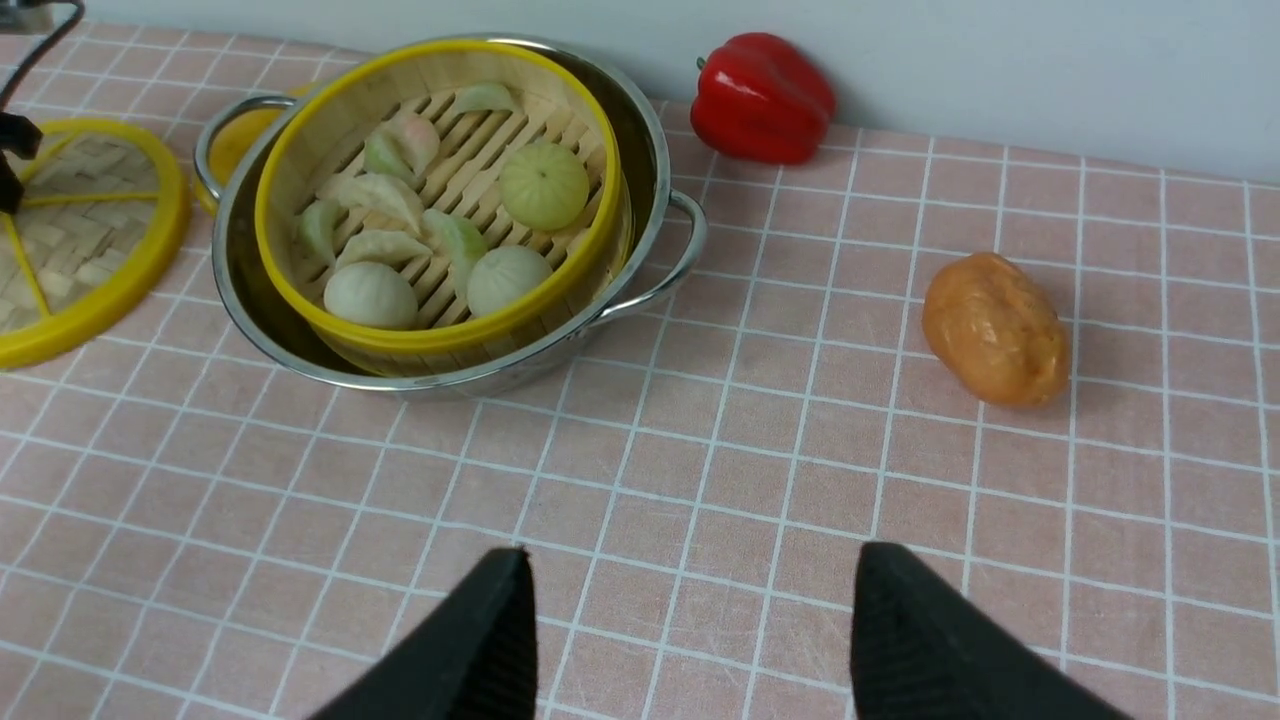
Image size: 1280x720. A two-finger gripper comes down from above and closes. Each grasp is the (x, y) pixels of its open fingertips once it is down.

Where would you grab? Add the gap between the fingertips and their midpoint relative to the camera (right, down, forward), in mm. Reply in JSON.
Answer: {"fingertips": [[915, 363], [1063, 311]], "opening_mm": 88, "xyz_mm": [183, -22, 504]}

